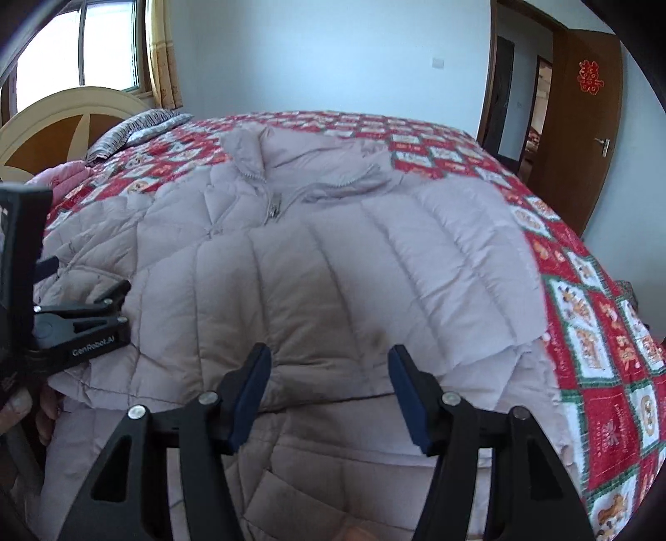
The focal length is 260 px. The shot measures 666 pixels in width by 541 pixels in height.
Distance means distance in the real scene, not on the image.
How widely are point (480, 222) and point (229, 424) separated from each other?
0.723 ft

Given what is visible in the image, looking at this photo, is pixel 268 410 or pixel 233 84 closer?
pixel 268 410

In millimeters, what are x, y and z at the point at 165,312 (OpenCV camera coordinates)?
(-109, 19, 150)

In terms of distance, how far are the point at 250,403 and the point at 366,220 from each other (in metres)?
0.15

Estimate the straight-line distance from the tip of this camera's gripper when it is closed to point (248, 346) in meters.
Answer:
0.05

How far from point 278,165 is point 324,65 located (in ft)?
6.28

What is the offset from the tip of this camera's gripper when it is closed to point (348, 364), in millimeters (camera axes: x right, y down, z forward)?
(11, 6, 0)

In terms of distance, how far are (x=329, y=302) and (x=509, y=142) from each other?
14.235 ft

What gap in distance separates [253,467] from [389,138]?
0.73m

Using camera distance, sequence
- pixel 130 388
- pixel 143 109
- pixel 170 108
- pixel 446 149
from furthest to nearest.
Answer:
pixel 170 108
pixel 143 109
pixel 446 149
pixel 130 388

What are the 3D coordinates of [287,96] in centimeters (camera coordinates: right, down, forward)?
(-32.0, -157.4, 170.1)

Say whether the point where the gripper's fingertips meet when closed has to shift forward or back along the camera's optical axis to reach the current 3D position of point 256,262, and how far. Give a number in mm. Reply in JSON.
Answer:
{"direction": "forward", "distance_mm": 49}

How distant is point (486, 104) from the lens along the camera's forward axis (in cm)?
139.6

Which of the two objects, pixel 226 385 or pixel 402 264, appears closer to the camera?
pixel 226 385

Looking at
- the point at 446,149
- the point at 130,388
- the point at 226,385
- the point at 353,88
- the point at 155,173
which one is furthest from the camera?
the point at 353,88

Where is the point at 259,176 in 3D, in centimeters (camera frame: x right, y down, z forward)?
(-8.1, -13.4, 29.0)

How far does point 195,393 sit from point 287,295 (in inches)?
3.23

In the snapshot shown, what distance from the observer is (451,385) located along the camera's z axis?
0.12 metres

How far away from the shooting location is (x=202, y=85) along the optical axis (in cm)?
161.6

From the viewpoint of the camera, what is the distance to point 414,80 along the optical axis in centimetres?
143.7

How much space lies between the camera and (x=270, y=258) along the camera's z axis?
0.18 meters

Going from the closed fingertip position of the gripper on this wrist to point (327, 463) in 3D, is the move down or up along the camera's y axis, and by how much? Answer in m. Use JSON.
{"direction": "down", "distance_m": 0.047}

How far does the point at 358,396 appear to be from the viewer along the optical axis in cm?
11.9

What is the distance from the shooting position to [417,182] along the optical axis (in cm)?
30.1

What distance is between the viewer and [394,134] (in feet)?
2.12

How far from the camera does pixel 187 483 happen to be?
38 millimetres
